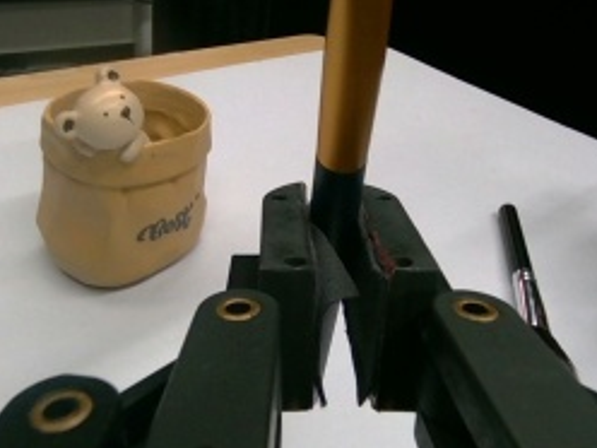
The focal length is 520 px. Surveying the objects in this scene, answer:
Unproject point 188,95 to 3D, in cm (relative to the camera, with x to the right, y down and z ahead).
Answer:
(-5.6, -6.6, 26.3)

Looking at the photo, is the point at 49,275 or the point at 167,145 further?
the point at 49,275

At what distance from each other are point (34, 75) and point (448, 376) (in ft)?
1.67

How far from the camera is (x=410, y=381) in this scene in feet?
0.28

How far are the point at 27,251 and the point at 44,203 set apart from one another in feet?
0.12

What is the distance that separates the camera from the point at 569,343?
28.1 cm

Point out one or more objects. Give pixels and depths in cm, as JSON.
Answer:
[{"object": "small bear", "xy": [107, 119], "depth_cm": 19.4}, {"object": "black makeup brush", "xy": [521, 275], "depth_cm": 30.2}, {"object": "slim stick", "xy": [359, 32], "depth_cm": 7.4}]

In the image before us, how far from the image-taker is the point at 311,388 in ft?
0.27

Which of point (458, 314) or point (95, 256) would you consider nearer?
point (458, 314)

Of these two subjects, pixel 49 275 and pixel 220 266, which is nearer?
pixel 49 275

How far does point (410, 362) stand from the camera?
8.3 centimetres

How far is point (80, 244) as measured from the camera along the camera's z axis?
0.24 metres

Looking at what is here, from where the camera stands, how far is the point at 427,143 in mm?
445

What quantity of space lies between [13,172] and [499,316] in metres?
0.32

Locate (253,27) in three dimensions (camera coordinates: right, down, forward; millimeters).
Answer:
(-196, -860, 2249)

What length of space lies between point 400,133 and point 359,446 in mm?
297

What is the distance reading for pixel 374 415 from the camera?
0.23 meters

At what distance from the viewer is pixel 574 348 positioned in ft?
0.92
